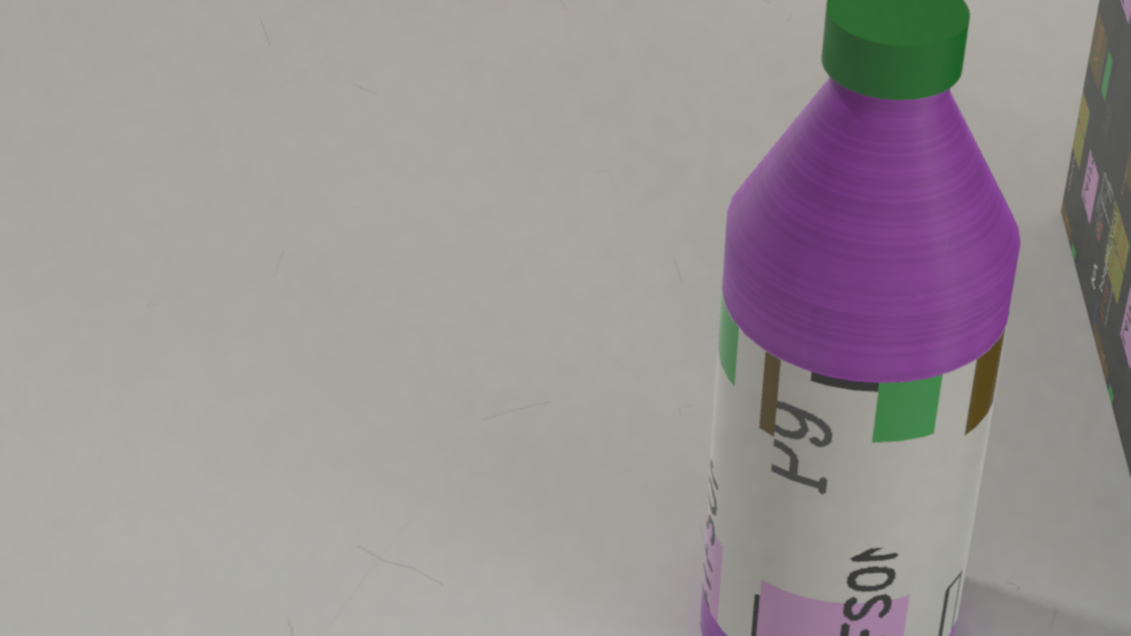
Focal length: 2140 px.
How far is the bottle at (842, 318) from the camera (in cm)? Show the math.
Physical span ≈ 6.4 cm
Endpoints: (720, 310), (1005, 329)
Span in pixels = √((1005 - 720)² + (329 - 310)²) = 286 px
Distance from the camera = focal length × physical span / span in pixels = 2140 × 6.4 / 286 = 47.9 cm
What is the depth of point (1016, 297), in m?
0.674
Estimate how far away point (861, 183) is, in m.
0.453
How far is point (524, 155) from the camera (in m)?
0.736
